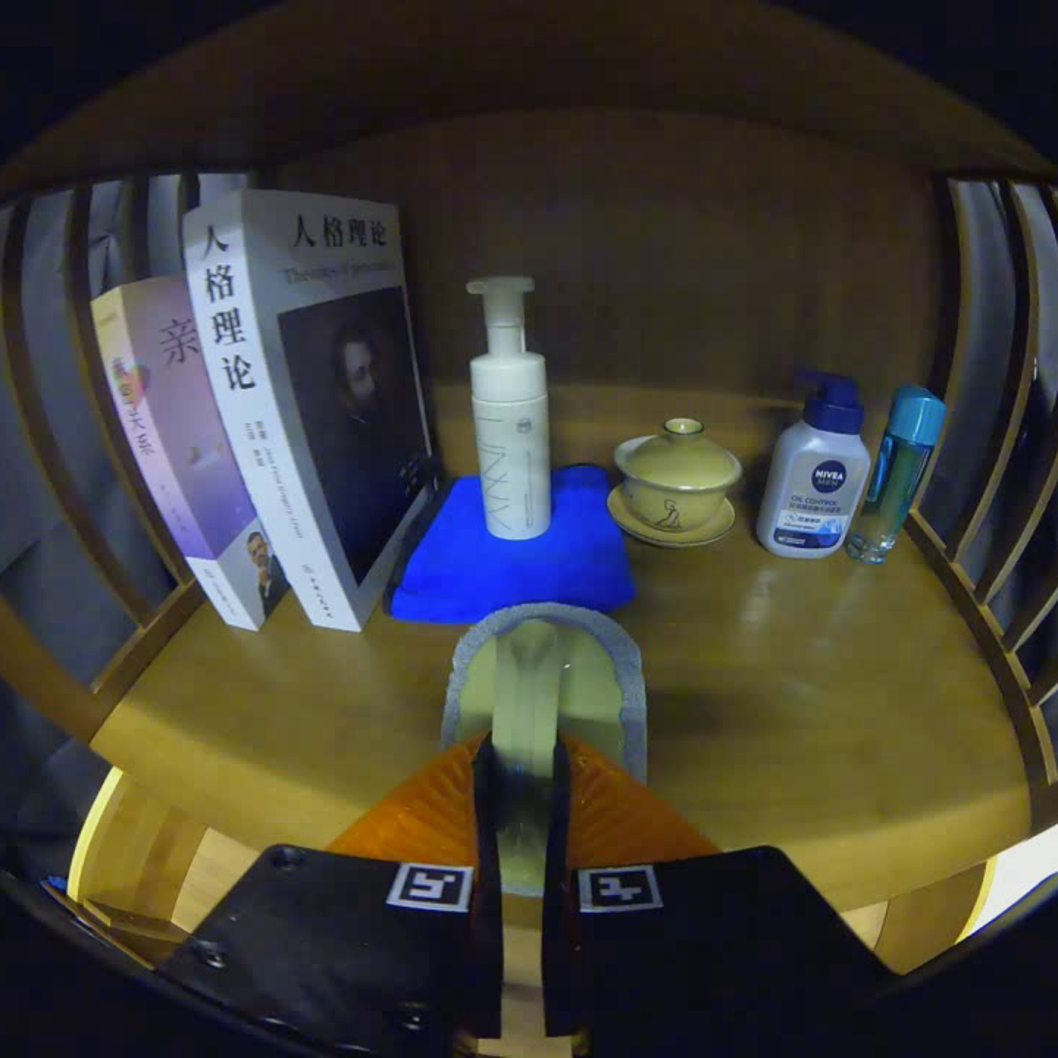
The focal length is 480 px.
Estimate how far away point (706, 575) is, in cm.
28.4
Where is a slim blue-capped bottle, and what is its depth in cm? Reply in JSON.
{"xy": [917, 409], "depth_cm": 20.3}
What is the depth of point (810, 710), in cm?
19.6
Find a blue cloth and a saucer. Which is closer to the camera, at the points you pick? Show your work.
Blue cloth: at (473, 575), depth ≈ 26.0 cm
Saucer: at (703, 534), depth ≈ 29.4 cm
Depths: 26.0 < 29.4
Closer to the camera: blue cloth
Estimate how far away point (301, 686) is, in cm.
22.4
